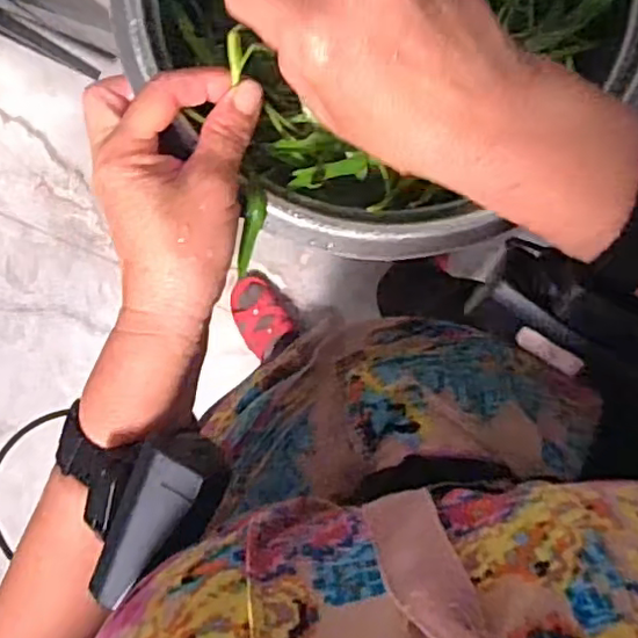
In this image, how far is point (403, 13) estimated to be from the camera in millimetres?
221

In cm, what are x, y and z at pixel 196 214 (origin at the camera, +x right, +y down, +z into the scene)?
(-5.1, -4.4, 27.8)

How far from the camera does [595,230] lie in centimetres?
25.2

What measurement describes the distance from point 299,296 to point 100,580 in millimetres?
995

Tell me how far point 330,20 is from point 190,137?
0.109 meters

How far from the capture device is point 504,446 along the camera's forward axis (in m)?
0.321

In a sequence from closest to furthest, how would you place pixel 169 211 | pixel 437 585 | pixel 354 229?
pixel 437 585 → pixel 169 211 → pixel 354 229

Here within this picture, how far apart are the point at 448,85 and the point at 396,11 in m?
0.032

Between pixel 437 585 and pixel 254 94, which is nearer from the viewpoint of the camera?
pixel 437 585

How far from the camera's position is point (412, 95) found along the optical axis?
237 millimetres

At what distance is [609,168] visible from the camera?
24.4cm

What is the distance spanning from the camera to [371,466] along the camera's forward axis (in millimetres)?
327

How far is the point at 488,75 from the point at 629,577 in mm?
155

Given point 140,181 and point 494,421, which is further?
point 494,421

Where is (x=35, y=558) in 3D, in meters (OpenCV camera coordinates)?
(-0.125, 0.103, 0.307)

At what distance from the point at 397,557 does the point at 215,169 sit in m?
0.161

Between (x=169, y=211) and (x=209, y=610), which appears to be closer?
(x=209, y=610)

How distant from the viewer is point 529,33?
339 millimetres

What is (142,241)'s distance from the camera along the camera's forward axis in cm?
28.3

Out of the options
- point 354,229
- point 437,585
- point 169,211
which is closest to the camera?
point 437,585

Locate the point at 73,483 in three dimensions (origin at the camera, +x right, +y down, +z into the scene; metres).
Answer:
(-0.107, 0.069, 0.300)

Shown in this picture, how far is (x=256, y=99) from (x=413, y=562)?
0.194 m

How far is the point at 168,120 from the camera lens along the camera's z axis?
29.2 cm
